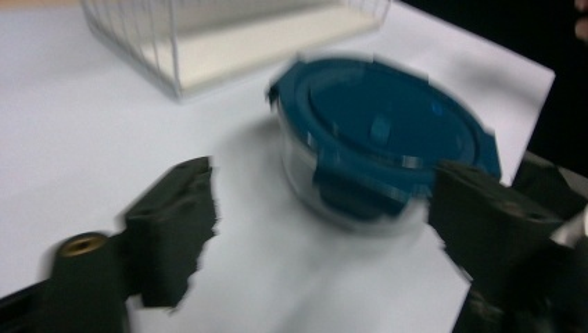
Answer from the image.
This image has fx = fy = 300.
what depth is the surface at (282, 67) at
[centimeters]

34.9

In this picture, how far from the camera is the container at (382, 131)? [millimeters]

184

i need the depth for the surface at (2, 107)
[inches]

8.6

